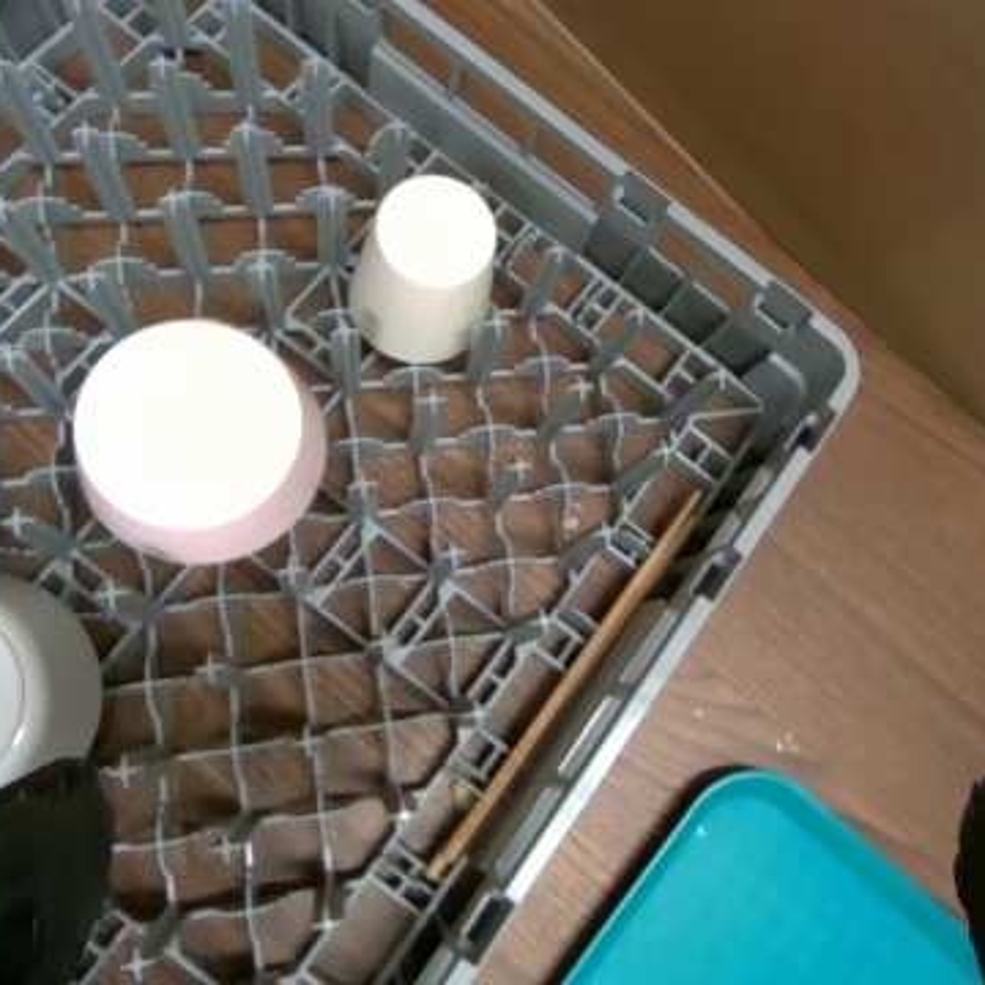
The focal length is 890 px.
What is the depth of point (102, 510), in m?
0.394
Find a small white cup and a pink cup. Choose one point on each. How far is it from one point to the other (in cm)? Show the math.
Small white cup: pixel (422, 274), depth: about 41.7 cm
Pink cup: pixel (198, 419), depth: about 40.0 cm
Offset in the image plane: about 12.1 cm
Depth offset = 41.7 - 40.0 = 1.7 cm
Straight-line distance = sqrt(offset in the image plane^2 + depth offset^2) = sqrt(12.1^2 + 1.7^2) = 12.2 cm
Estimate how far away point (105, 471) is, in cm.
38.8
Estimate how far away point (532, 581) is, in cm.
49.7
